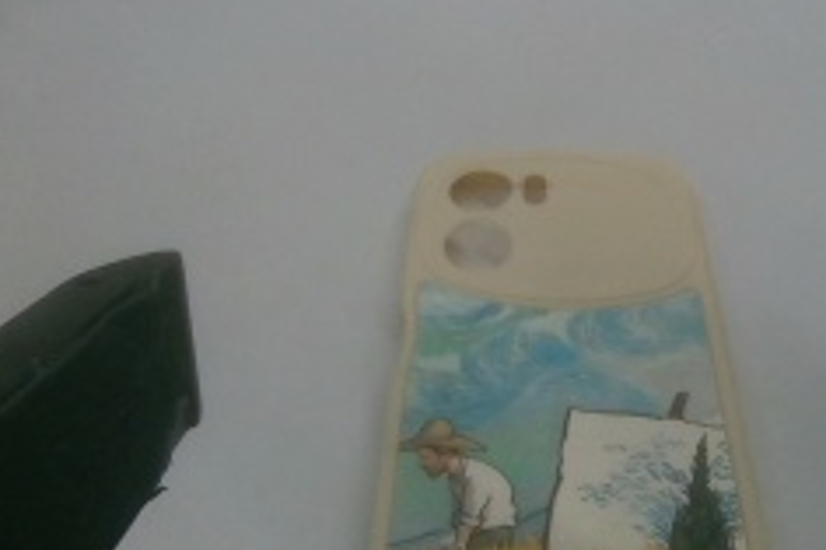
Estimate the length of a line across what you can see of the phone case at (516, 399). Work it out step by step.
Actual size ≈ 7.7 cm
Endpoints: (393, 399), (733, 399)
Size in pixels = 733 - 393 = 340 px
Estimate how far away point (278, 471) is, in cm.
17.6
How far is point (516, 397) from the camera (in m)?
0.17
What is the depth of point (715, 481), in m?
0.16
